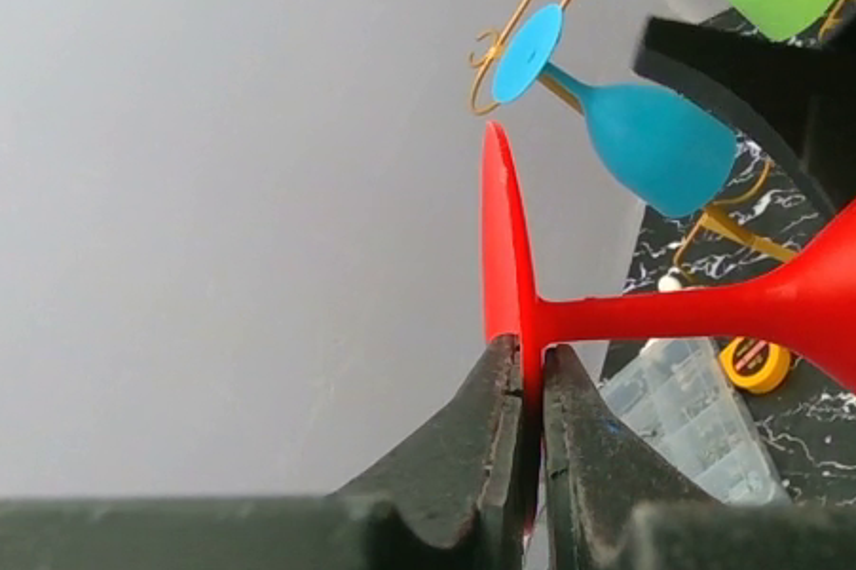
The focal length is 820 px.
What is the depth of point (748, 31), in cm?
98.3
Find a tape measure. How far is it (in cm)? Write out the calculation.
Pixel: (754, 361)
Edges: (723, 349), (784, 379)
Span in the image = √((784 - 723)² + (379 - 349)²) = 68 px
Physical span ≈ 6.2 cm
Distance from the camera = focal length × physical span / span in the image = 820 × 6.2 / 68 = 74.8 cm
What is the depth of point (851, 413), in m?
0.64
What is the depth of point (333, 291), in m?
0.72
